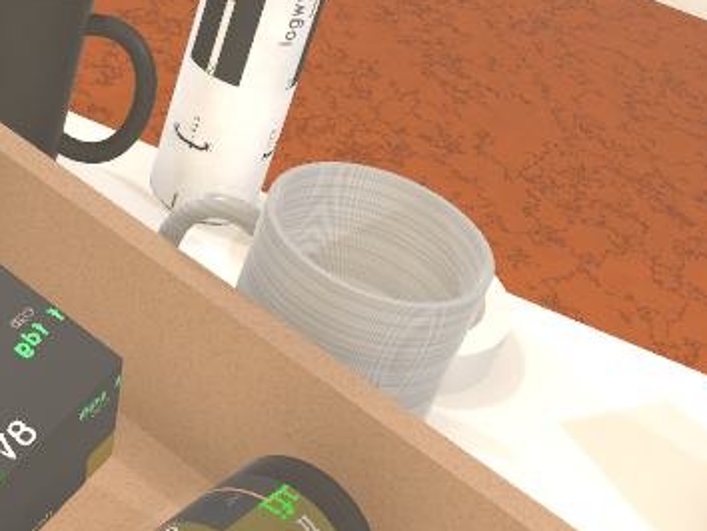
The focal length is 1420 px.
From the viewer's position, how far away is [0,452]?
0.353 m

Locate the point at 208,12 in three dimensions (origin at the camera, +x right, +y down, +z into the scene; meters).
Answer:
(-0.064, -0.111, 0.624)

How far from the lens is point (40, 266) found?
547mm

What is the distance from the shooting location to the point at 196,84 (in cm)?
63.9

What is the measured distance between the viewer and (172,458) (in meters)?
0.539

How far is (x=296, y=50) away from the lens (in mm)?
631

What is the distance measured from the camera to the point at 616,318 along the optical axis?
2304mm

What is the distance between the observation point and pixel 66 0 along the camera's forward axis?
0.585 m

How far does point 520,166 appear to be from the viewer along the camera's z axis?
2.626 meters

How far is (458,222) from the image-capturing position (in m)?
0.557

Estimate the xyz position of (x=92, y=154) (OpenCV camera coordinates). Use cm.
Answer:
(-11.8, -5.0, 64.2)
